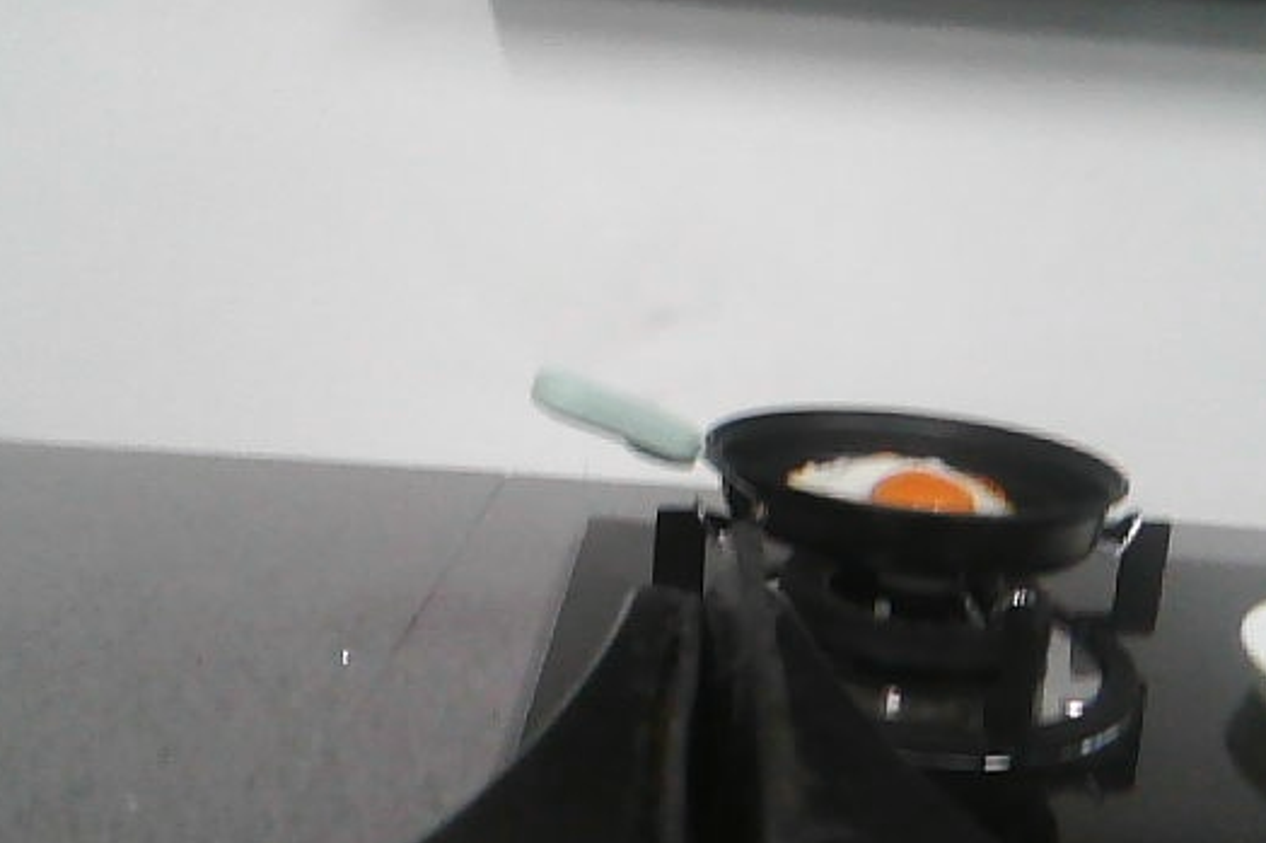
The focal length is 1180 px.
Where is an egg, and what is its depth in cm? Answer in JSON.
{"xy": [870, 479], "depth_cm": 48.6}
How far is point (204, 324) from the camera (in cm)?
74.1
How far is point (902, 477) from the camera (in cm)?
47.8
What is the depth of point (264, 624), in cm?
50.0
